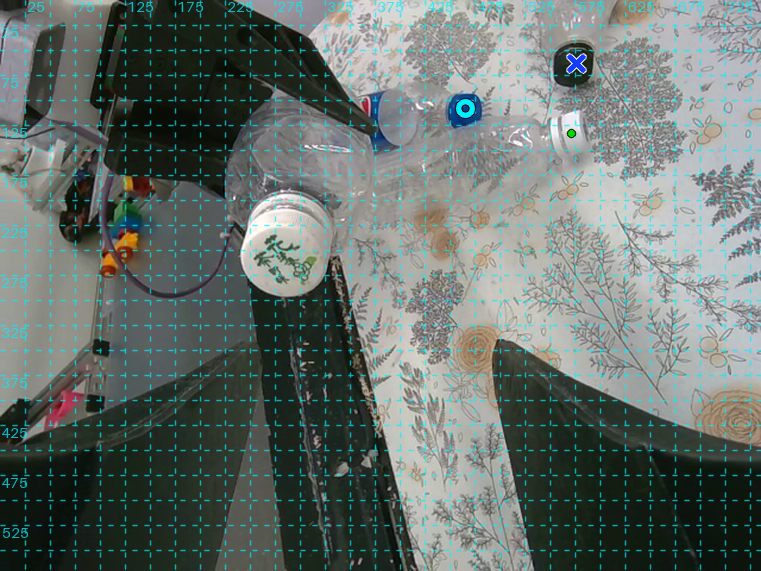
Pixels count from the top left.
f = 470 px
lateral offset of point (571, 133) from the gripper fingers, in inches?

5.4 to the right

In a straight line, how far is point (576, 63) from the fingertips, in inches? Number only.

12.9

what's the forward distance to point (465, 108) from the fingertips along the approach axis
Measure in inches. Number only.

12.0

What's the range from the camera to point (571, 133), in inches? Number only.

13.1

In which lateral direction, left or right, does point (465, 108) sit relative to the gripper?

right

